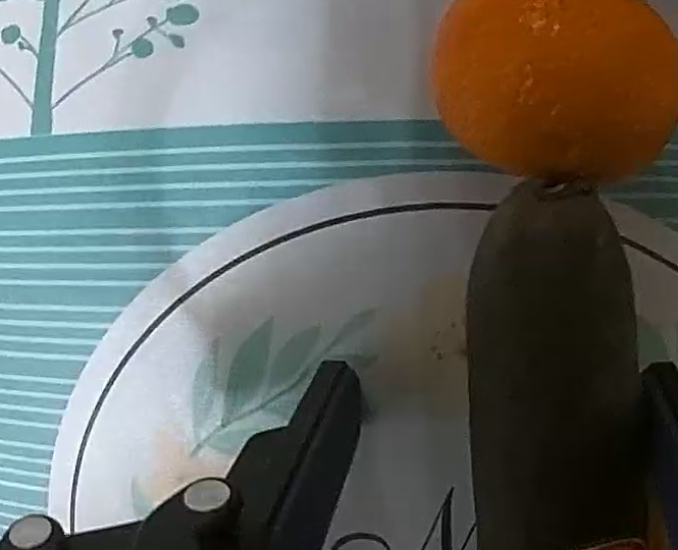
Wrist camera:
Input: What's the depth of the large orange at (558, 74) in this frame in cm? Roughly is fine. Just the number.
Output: 9
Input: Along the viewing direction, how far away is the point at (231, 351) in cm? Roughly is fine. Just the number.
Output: 13
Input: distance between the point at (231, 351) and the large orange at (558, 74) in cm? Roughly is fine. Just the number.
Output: 9
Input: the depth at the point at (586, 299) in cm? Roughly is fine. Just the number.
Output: 9
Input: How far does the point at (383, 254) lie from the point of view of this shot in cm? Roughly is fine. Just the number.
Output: 13
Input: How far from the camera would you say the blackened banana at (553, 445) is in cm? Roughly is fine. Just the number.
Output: 9
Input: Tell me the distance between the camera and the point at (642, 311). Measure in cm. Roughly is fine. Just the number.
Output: 12
